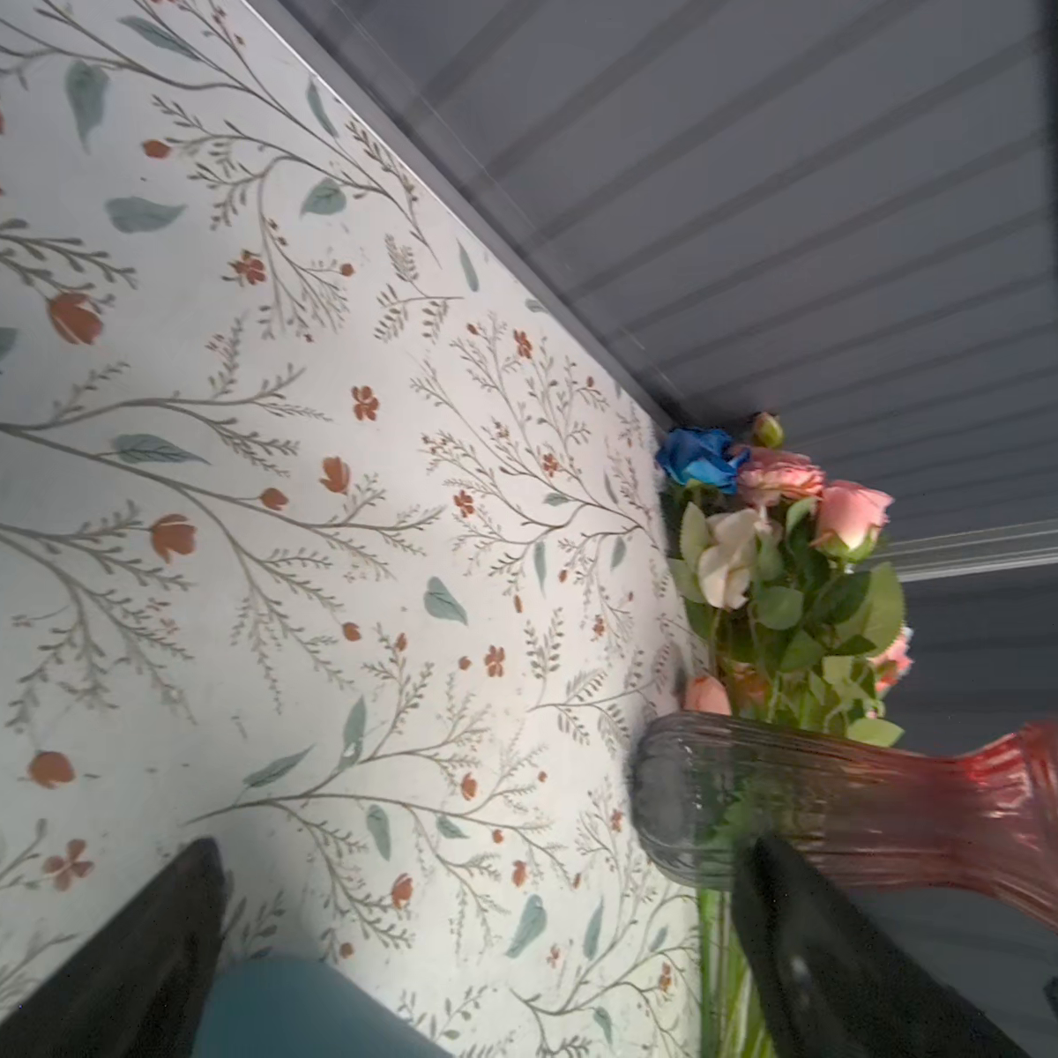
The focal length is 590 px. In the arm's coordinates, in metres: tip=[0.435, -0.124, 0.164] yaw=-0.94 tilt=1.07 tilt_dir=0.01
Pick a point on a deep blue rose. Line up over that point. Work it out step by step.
Deep blue rose: at (696, 457)
Spot straight below the gripper: (137, 815)
Offset right in the picture: about 0.360 m
Offset up in the picture: about 0.226 m
Picture right, in the arm's axes = (cos(yaw), sin(yaw)) = (cos(-0.94), sin(-0.94)) = (0.590, -0.808)
Picture up, in the arm's axes = (-sin(yaw), cos(yaw)) = (0.808, 0.590)
Move = offset right * picture right + offset up * picture up = 0.360 * (0.590, -0.808) + 0.226 * (0.808, 0.590) = (0.395, -0.158) m
New position = tip + move = (0.435, -0.124) + (0.395, -0.158) = (0.830, -0.282) m
Distance to move = sqrt(0.395^2 + (-0.158)^2) = 0.425 m
Lined up to begin with (within 0.02 m)? 0.425 >= 0.02, so no
